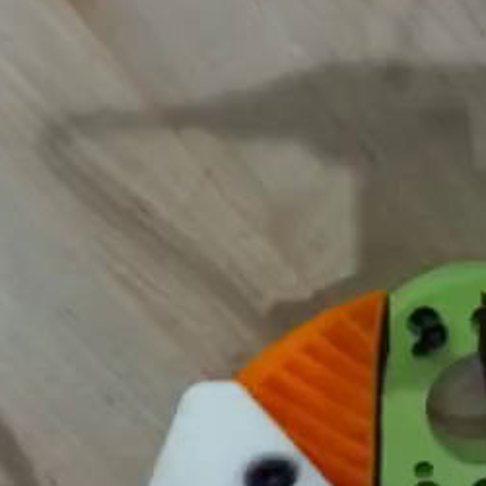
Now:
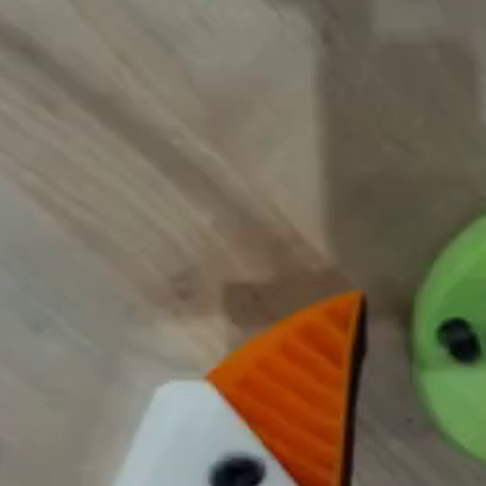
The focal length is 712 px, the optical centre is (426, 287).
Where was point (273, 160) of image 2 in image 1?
[322, 260]
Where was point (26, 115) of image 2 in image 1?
[126, 218]
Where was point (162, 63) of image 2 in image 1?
[239, 180]
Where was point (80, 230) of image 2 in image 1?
[157, 315]
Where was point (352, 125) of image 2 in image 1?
[390, 233]
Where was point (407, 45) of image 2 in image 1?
[437, 170]
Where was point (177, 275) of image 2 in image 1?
[234, 356]
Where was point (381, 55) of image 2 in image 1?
[416, 177]
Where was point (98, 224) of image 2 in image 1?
[172, 310]
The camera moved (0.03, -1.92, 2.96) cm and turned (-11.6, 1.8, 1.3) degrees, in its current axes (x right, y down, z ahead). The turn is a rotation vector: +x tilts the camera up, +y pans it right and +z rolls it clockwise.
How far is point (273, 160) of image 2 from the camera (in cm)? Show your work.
Match in image 1: (322, 260)
Lens distortion: small
Corrected for the turn = (322, 260) rotated by (11.6, -1.8, -1.3) degrees = (293, 115)
Parallax in y = 115 - 160 = -45 px
Pixels from centre = 115 - 287 = -172 px
Depth = (focal length · move down - pixels from centre · move ahead) / parallax = (712 · (-1.92) - (-172) · 2.96) / (-45) = (-1367.04 - (-509.12)) / (-45) = -857.92 / (-45) = 19.1 cm
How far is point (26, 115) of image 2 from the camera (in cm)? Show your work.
Match in image 1: (126, 218)
Lens distortion: small
Corrected for the turn = (126, 218) rotated by (11.6, -1.8, -1.3) degrees = (83, 73)
Parallax in x = 83 - 26 = 57 px
Pixels from centre = 83 - 426 = -343 px
Depth = (focal length · move right - pixels from centre · move ahead) / parallax = (712 · 0.03 - (-343) · 2.96) / 57 = (21.36 - (-1015.28)) / 57 = 1036.64 / 57 = 18.2 cm
